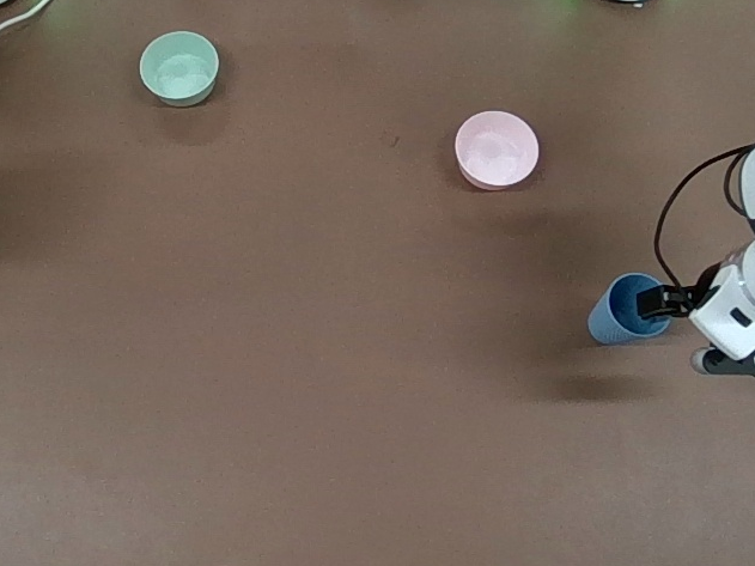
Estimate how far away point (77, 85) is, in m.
1.246
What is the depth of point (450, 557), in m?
0.989
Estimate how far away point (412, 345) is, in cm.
108.6
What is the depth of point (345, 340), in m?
1.090
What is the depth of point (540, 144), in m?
1.160
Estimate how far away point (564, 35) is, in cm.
125.8
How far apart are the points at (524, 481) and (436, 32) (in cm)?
69.7
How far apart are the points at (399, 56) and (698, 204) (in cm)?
49.8
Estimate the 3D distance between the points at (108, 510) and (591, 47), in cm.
99.5
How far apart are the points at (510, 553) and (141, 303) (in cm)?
59.1
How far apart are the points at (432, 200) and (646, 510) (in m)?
0.497
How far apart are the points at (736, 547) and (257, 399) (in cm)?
63.2
